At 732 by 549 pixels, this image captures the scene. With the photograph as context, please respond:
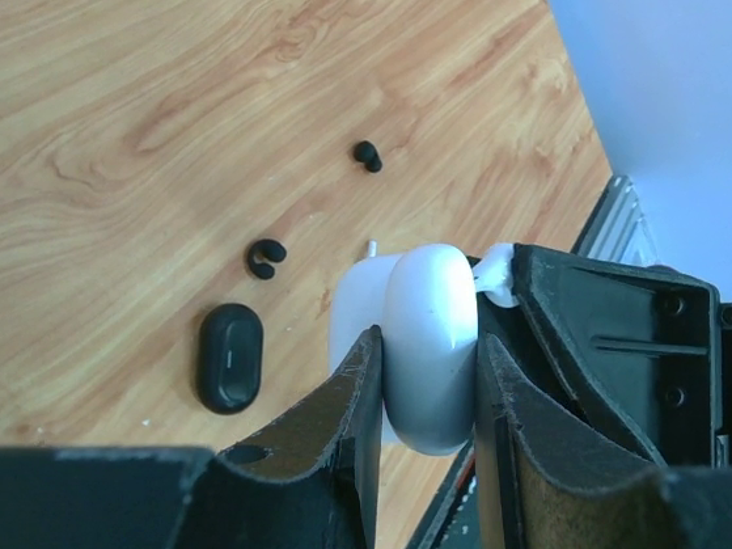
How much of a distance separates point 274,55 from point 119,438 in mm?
267

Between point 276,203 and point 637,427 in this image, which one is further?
point 276,203

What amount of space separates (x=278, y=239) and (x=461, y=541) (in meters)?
0.327

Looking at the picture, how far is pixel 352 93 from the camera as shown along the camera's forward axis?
455 mm

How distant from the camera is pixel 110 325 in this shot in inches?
12.91

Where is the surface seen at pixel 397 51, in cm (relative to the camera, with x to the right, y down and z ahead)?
(2.8, -19.4, 49.3)

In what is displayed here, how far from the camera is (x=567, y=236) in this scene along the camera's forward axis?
0.679 metres

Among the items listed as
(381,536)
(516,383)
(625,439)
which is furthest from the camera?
(381,536)

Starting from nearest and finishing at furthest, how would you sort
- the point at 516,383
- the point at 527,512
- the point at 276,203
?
the point at 527,512 < the point at 516,383 < the point at 276,203

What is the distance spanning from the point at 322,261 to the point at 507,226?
0.818ft

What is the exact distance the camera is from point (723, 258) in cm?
82.0

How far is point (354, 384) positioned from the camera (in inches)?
4.14

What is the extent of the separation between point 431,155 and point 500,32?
20.1cm

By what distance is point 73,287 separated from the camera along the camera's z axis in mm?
317

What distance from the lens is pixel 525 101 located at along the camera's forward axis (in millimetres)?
632

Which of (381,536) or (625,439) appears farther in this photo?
(381,536)

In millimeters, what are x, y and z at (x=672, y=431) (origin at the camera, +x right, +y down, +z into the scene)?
(99, 51, 172)

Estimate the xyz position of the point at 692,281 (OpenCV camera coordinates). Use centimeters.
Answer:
(10.5, 0.2, 17.1)

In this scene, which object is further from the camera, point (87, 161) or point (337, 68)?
point (337, 68)

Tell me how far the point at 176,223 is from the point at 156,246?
0.019 meters

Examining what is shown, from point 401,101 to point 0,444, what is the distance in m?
0.369

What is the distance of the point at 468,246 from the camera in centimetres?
54.5

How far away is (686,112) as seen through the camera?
27.93 inches
